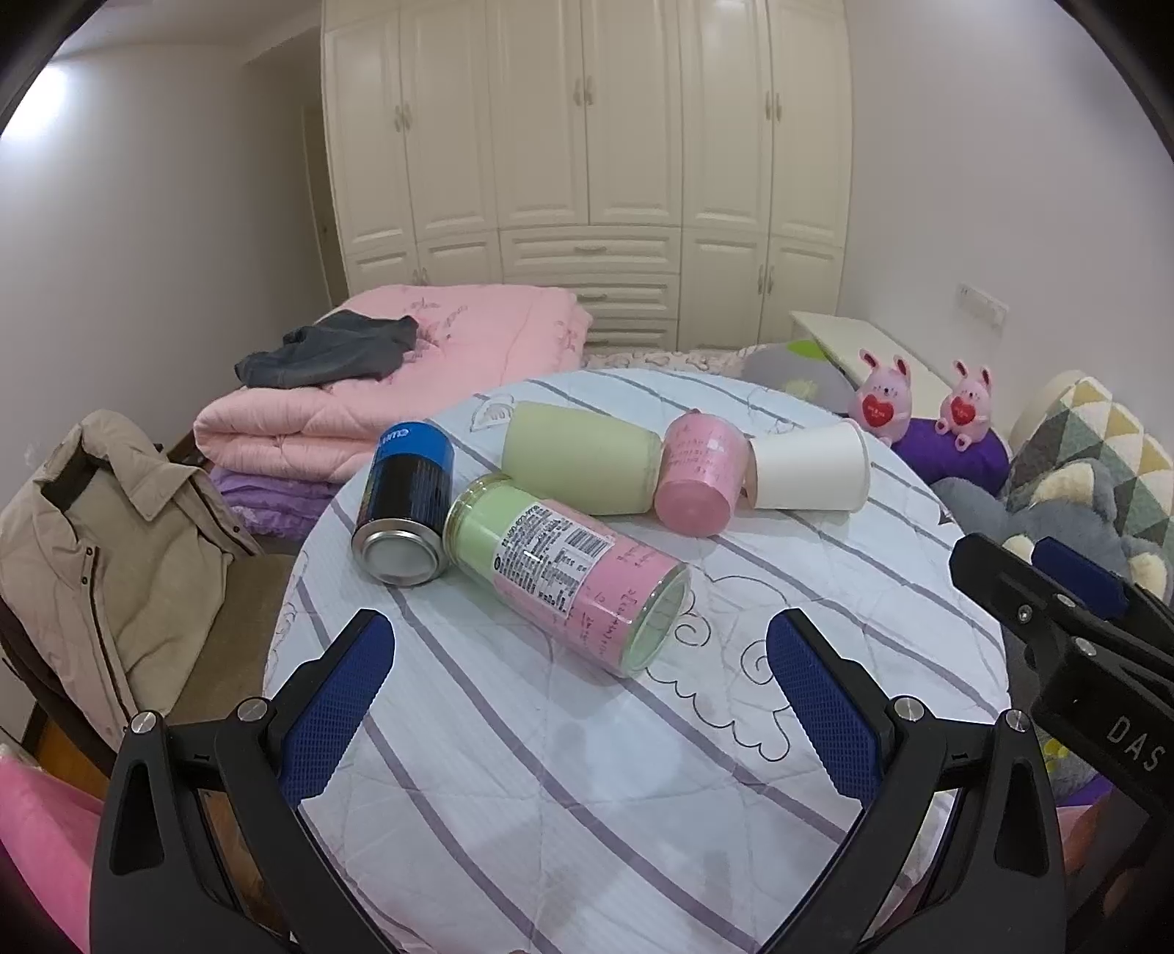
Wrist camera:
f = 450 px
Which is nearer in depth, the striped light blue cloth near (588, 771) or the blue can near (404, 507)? The striped light blue cloth.
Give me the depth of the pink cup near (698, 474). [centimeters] 28.7 cm.
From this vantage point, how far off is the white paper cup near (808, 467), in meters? 0.295 m.
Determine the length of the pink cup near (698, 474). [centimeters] 8.9 cm.
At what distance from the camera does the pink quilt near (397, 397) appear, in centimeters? 85.8 cm.
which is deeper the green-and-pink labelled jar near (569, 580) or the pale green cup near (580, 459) The pale green cup.
